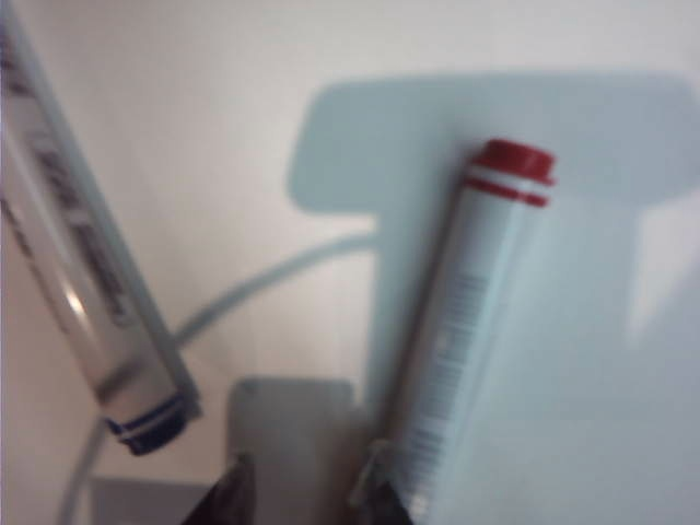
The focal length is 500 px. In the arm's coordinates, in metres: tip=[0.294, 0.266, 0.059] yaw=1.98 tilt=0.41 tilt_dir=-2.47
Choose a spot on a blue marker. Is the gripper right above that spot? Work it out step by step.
Blue marker: pixel (77, 252)
Where the gripper would land: (329, 406)
Gap right in the picture ~ -0.052 m
Gap up in the picture ~ 0.036 m
Picture right, in the arm's axes = (cos(yaw), sin(yaw)) = (cos(1.98), sin(1.98)) = (-0.398, 0.917)
Picture up, in the arm's axes = (-sin(yaw), cos(yaw)) = (-0.917, -0.398)
Move = gap right * picture right + gap up * picture up = -0.052 * (-0.398, 0.917) + 0.036 * (-0.917, -0.398) = (-0.012, -0.062) m
Goal = tip + move = (0.294, 0.266) + (-0.012, -0.062) = (0.282, 0.204) m
Length of the move = sqrt((-0.012)**2 + (-0.062)**2) = 0.063 m
Lined up (within 0.02 m)? 0.063 >= 0.02, so no
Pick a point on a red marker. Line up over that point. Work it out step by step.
Red marker: pixel (470, 307)
Where the gripper would land: (329, 406)
Gap right in the picture ~ 0.030 m
Gap up in the picture ~ 0.027 m
Picture right, in the arm's axes = (cos(yaw), sin(yaw)) = (cos(1.98), sin(1.98)) = (-0.398, 0.917)
Picture up, in the arm's axes = (-sin(yaw), cos(yaw)) = (-0.917, -0.398)
Move = gap right * picture right + gap up * picture up = 0.030 * (-0.398, 0.917) + 0.027 * (-0.917, -0.398) = (-0.037, 0.017) m
Goal = tip + move = (0.294, 0.266) + (-0.037, 0.017) = (0.257, 0.283) m
Length of the move = sqrt((-0.037)**2 + 0.017**2) = 0.041 m
Lined up to begin with (within 0.02 m)? 0.041 >= 0.02, so no
